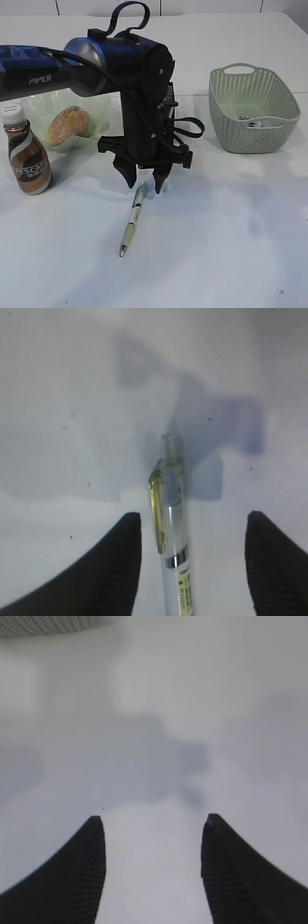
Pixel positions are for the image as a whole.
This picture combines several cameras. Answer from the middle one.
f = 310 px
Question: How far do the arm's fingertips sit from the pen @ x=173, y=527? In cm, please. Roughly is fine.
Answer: 2 cm

